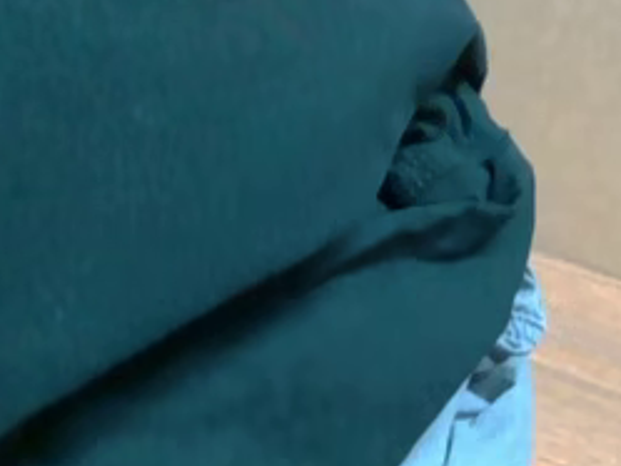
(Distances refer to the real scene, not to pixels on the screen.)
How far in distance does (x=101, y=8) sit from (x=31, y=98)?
0.90 inches

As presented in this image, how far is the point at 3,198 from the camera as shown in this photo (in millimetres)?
134

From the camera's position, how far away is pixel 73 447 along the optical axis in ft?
0.509

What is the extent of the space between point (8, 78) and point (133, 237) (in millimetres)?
34

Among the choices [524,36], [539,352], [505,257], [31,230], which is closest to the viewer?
[31,230]

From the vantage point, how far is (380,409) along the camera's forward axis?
198 millimetres

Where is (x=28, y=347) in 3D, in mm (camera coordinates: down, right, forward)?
(19, -47, 137)

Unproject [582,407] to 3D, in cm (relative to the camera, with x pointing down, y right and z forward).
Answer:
(9.8, 15.2, 44.3)

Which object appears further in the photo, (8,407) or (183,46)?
(183,46)

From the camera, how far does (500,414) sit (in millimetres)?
268

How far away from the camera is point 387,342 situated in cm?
20.4

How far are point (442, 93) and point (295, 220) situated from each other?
0.113 metres

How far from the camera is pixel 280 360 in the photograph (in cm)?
18.4

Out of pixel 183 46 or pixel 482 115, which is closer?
pixel 183 46

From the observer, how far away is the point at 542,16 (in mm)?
552

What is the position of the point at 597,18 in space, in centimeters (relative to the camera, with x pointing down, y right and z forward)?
(-14.4, 19.4, 54.6)

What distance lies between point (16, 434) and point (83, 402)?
0.014 meters

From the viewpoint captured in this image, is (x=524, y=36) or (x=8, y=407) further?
(x=524, y=36)

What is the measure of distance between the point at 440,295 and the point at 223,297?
80 mm

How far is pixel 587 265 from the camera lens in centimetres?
61.6

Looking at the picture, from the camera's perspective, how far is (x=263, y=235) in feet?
0.554

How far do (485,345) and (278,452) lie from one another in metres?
0.075

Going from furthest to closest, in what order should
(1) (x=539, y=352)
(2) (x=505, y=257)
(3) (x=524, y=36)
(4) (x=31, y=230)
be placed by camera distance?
(3) (x=524, y=36)
(1) (x=539, y=352)
(2) (x=505, y=257)
(4) (x=31, y=230)
